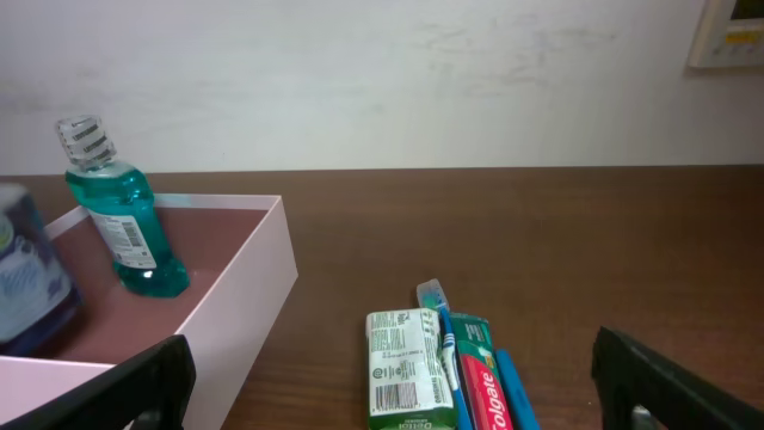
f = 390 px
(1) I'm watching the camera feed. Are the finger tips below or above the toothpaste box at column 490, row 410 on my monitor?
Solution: above
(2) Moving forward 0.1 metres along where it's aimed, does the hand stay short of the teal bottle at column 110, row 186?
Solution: yes
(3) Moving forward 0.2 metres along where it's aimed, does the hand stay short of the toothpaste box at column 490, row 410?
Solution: no
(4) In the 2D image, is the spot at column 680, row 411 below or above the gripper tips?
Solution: below
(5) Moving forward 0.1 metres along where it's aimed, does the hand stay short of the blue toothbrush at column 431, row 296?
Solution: yes
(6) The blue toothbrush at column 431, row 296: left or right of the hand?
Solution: right
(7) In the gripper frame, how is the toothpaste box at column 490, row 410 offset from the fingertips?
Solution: right 0.069 metres; down 0.141 metres; forward 0.097 metres
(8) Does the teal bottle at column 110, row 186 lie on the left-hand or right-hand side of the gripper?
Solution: left
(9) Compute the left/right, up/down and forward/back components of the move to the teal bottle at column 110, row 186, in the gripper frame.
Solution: left 0.220 metres; down 0.039 metres; forward 0.220 metres
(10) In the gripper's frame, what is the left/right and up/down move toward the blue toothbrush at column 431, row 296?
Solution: right 0.046 metres; down 0.139 metres
